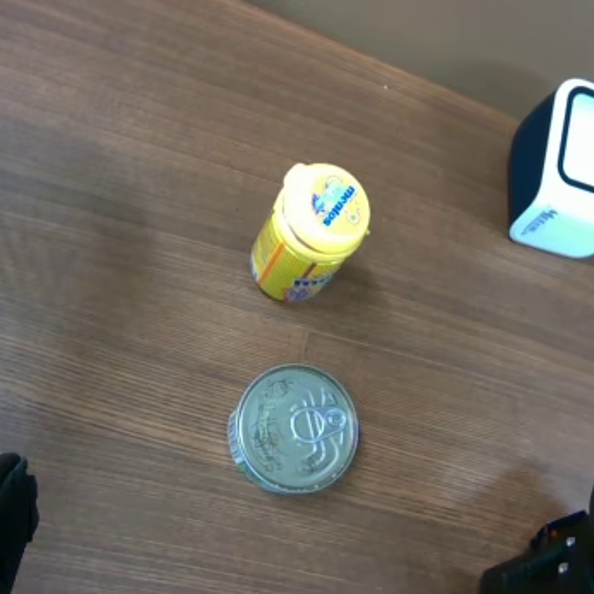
**The gripper needs to line up with the can @ column 315, row 229; what side-to-side move does that take (centimeters)?**
right by 0.1 centimetres

**If the gripper moves 49 centimetres in the direction it points, is it still short of the can @ column 315, row 229, or not? Yes or no?**
no

